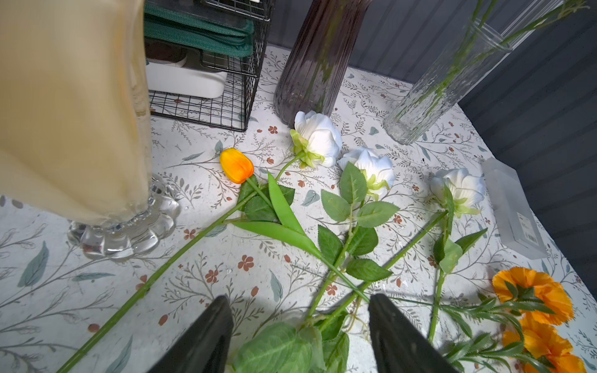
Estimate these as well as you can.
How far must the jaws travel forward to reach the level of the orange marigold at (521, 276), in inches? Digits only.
6.1
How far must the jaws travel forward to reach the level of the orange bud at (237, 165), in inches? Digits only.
6.9
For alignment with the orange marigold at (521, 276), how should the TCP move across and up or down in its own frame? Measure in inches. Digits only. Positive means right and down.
13.0, 6.4
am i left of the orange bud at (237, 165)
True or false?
False.
